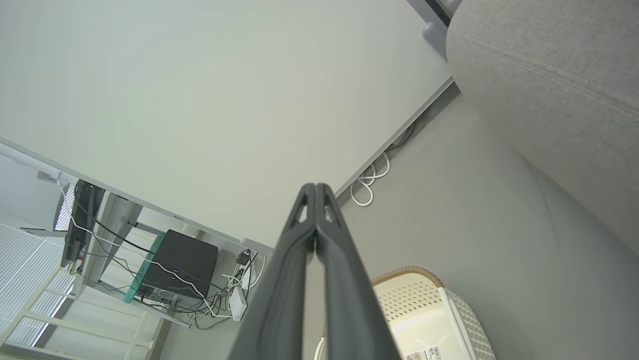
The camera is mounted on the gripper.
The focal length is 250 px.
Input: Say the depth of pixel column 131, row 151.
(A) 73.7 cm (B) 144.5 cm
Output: (A)
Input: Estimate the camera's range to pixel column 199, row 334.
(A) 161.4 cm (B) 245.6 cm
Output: (A)
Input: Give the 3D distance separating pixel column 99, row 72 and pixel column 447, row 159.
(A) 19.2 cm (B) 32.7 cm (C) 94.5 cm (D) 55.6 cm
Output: (C)
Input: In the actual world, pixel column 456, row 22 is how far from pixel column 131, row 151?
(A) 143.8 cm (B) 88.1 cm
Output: (B)
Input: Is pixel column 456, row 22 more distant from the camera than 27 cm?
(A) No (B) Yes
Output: (B)
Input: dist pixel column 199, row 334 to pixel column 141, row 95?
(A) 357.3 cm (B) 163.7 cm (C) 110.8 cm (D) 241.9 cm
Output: (B)
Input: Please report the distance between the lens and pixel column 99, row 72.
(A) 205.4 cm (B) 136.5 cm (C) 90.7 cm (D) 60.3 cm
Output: (D)
